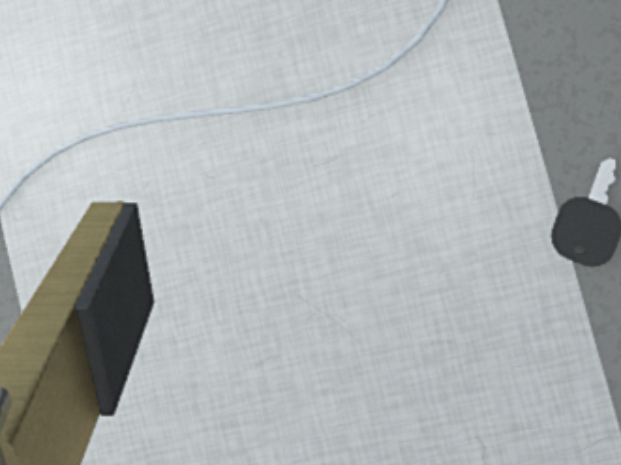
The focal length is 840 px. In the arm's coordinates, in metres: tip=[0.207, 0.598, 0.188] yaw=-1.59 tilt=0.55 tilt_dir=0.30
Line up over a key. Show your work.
Key: pixel (590, 224)
Going straight down, the gripper lands at: (495, 195)
Error right in the picture ≈ 0.039 m
Error up in the picture ≈ -0.012 m
Picture right, in the arm's axes = (cos(yaw), sin(yaw)) = (cos(-1.59), sin(-1.59)) = (-0.019, -1.000)
Picture up, in the arm's axes = (-sin(yaw), cos(yaw)) = (1.000, -0.019)
Move = error right × picture right + error up × picture up = 0.039 × (-0.019, -1.000) + (-0.012) × (1.000, -0.019) = (-0.013, -0.039) m
New position = tip + move = (0.207, 0.598) + (-0.013, -0.039) = (0.194, 0.559) m
Length of the move = √((-0.013)² + (-0.039)²) = 0.041 m
Lined up before moving (within 0.02 m)? 0.041 ≥ 0.02, so no
